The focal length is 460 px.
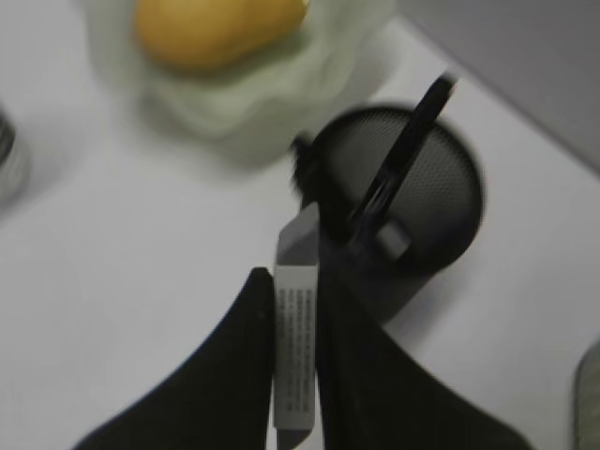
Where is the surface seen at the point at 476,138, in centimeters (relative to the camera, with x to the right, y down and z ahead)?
(13.3, -5.3, 35.2)

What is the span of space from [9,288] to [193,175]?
0.133m

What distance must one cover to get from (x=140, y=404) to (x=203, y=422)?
12 mm

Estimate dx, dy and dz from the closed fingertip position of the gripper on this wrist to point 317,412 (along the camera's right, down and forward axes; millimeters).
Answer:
(10, 87, 132)

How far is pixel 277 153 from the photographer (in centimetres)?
33.6

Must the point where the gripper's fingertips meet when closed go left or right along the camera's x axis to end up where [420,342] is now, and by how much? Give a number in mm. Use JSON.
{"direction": "right", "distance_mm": 73}

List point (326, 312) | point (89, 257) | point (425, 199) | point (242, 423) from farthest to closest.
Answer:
point (89, 257)
point (425, 199)
point (326, 312)
point (242, 423)

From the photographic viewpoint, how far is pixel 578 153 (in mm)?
316

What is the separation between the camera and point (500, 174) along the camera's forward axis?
13.31 inches

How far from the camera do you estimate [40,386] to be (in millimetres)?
260

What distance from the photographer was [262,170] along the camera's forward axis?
0.330 meters

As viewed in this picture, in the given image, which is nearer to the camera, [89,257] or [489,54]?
[89,257]

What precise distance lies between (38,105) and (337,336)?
0.353 meters

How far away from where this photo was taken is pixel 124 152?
0.335 meters

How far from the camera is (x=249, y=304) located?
9.7 centimetres

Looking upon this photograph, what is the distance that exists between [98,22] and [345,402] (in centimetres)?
37.3

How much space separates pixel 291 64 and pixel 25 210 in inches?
8.70

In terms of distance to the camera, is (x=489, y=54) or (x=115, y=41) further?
(x=115, y=41)

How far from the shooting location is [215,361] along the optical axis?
78mm

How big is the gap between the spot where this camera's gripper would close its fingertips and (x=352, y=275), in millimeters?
89

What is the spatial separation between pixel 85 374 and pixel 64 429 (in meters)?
0.029

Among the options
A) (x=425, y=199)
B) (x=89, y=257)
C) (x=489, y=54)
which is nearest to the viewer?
(x=425, y=199)

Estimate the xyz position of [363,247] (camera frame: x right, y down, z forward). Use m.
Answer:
(0.028, 0.018, 0.208)

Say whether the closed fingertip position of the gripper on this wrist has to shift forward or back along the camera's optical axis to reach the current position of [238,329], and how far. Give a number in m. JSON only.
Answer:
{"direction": "back", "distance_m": 0.033}

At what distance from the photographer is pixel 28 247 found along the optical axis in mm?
300

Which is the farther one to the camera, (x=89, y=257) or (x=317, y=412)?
(x=89, y=257)

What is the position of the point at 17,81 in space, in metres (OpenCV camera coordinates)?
(-0.223, -0.099, 0.363)
